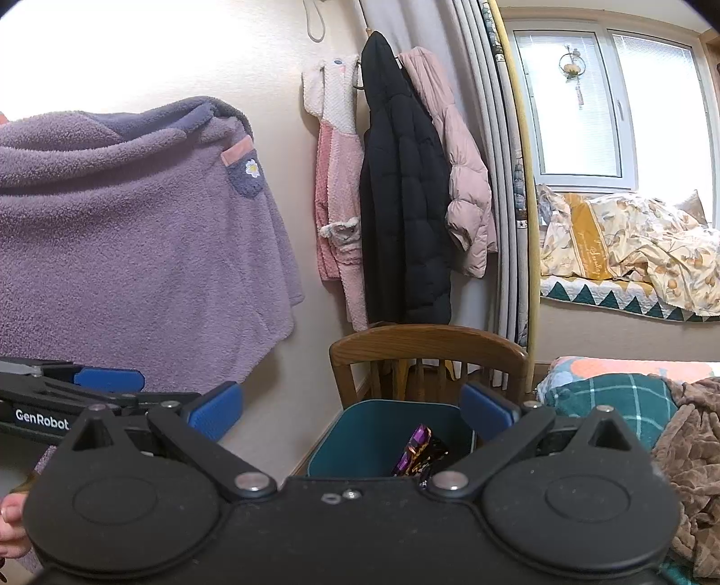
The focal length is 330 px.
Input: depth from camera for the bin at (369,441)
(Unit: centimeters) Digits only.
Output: 58.2
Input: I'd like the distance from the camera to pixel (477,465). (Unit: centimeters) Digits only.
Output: 6.1
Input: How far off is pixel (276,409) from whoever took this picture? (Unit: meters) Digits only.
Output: 1.135
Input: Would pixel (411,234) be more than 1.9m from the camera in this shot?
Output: No.
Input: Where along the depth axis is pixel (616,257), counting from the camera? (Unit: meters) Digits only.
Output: 1.230
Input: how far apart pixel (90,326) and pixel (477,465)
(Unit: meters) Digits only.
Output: 0.629
